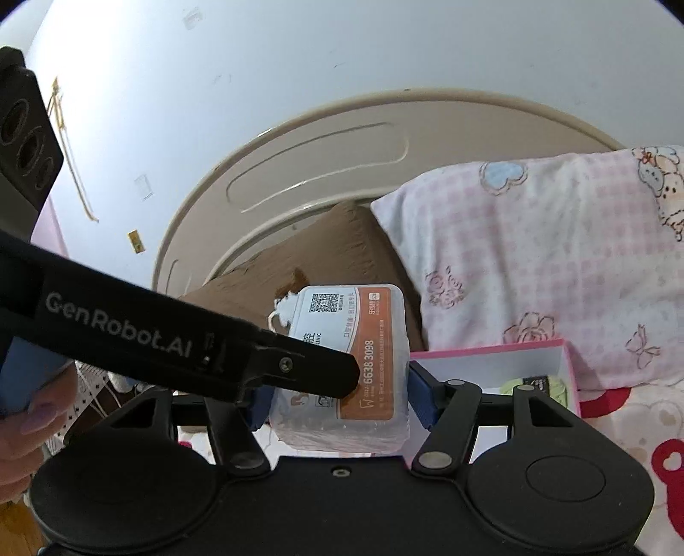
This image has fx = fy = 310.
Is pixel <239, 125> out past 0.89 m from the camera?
no
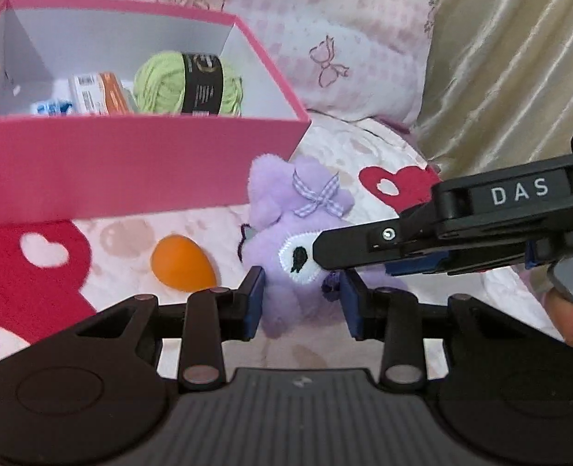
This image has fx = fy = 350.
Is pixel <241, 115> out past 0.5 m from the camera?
no
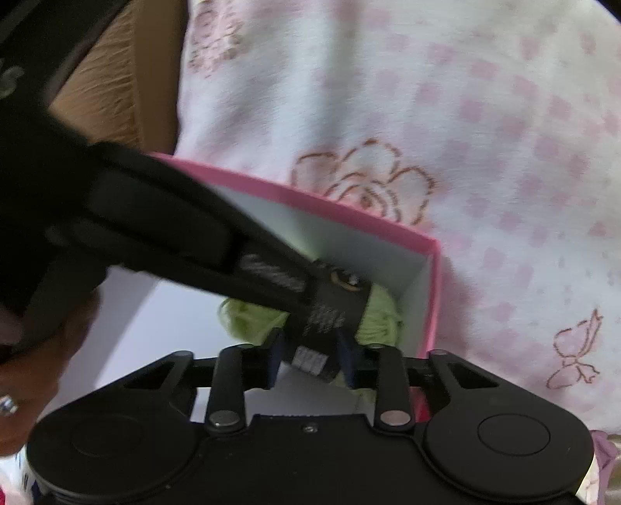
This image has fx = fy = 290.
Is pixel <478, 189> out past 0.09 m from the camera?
yes
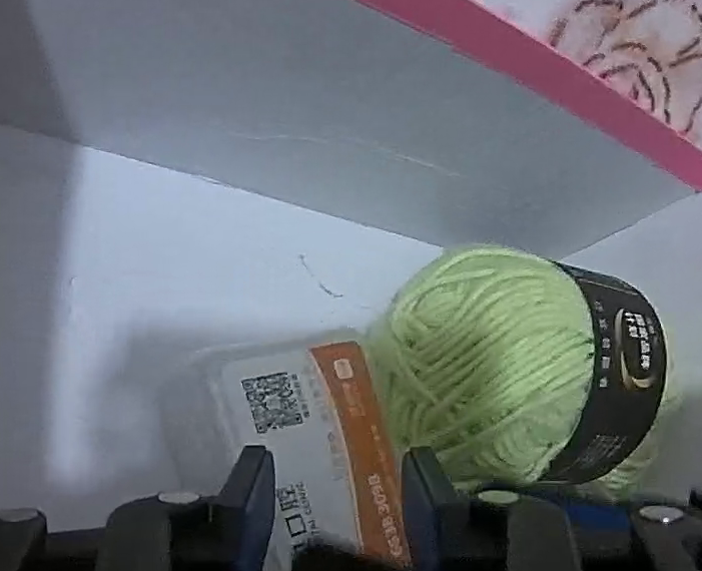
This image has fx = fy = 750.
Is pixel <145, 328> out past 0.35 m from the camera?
no
